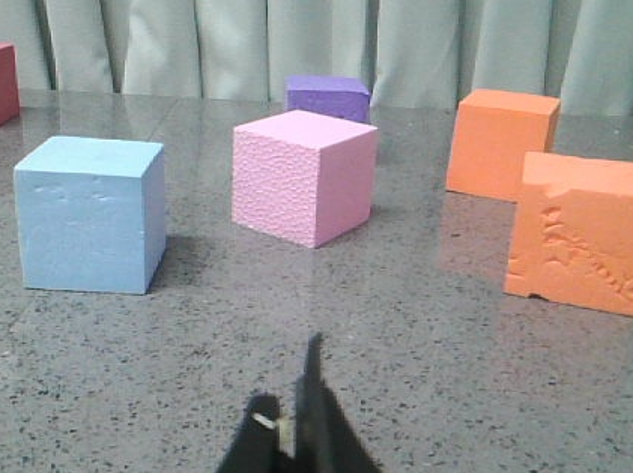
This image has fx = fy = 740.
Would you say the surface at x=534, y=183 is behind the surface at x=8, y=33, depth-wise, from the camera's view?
nope

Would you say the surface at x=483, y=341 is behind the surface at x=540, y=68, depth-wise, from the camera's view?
nope

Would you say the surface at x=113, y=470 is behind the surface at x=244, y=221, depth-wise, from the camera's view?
nope

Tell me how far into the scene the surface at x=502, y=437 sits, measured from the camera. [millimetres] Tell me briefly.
Around 269 mm.

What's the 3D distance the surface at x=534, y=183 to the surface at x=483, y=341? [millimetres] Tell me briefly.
Somewhere around 80 mm.

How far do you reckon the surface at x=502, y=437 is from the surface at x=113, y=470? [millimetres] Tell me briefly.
roughly 136 mm

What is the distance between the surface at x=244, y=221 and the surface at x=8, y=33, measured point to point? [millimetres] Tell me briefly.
That's roughly 431 mm.

